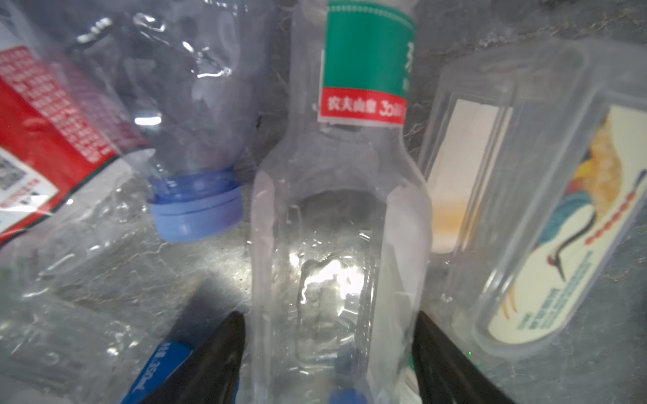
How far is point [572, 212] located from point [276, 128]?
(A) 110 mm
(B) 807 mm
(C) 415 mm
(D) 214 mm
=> (A) 110 mm
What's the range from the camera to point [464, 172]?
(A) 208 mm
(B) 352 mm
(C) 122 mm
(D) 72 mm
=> (C) 122 mm
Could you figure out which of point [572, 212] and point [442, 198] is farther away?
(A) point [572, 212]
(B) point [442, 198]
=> (B) point [442, 198]
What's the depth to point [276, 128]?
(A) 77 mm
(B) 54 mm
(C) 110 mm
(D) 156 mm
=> (C) 110 mm
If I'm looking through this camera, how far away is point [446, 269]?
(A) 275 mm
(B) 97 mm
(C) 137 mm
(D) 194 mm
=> (C) 137 mm
